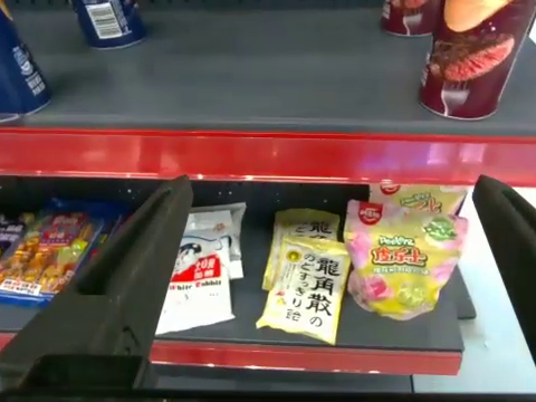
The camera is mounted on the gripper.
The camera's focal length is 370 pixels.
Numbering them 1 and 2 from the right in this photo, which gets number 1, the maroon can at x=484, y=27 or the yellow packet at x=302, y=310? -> the maroon can
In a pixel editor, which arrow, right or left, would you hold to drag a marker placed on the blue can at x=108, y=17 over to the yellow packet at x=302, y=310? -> right
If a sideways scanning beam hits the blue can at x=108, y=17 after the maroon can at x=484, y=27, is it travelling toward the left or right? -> left
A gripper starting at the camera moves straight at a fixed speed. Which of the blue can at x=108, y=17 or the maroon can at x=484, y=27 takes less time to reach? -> the maroon can
